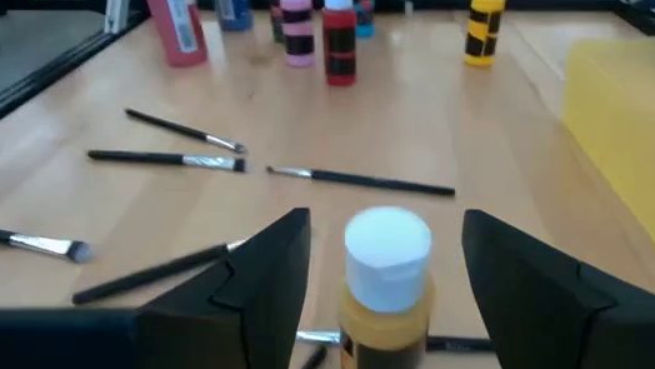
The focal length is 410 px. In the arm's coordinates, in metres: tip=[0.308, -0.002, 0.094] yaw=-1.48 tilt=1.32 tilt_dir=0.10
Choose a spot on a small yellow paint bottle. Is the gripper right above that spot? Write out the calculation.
Small yellow paint bottle: pixel (385, 292)
Spot straight below the gripper: (390, 267)
Gap right in the picture ~ -0.002 m
Gap up in the picture ~ -0.002 m
Picture right, in the arm's axes = (cos(yaw), sin(yaw)) = (cos(-1.48), sin(-1.48)) = (0.091, -0.996)
Picture up, in the arm's axes = (-sin(yaw), cos(yaw)) = (0.996, 0.091)
Move = gap right * picture right + gap up * picture up = -0.002 * (0.091, -0.996) + (-0.002) * (0.996, 0.091) = (-0.002, 0.002) m
Target = tip + move = (0.308, -0.002) + (-0.002, 0.002) = (0.306, 0.000) m
Length of the move = sqrt((-0.002)**2 + 0.002**2) = 0.003 m
Lined up (within 0.02 m)? 0.003 < 0.02, so yes
